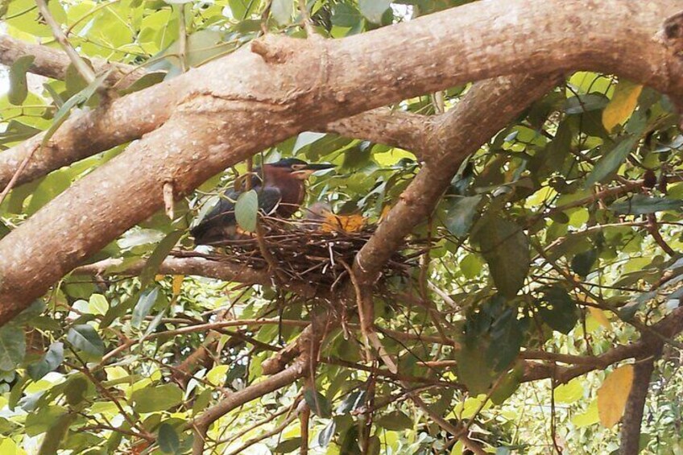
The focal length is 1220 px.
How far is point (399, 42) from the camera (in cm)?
176.1
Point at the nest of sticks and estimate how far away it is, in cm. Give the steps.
Location: (311, 250)
Opposite edges: (213, 246), (424, 252)
Apparent span = sqrt((424 - 213)^2 + (252 - 246)^2) = 211 px
Real span ≈ 47.4 cm
Distance = focal length * real span / apparent span = 1220 * 47.4 / 211 = 274.1 cm
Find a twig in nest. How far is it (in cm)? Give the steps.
Location: (369, 323)
Opposite edges: (345, 262), (394, 374)
Apparent span = sqrt((394 - 345)^2 + (374 - 262)^2) = 122 px
Real span ≈ 24.0 cm
Distance = focal length * real span / apparent span = 1220 * 24.0 / 122 = 240.0 cm
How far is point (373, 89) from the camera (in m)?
1.768
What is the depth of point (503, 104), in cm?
203.9
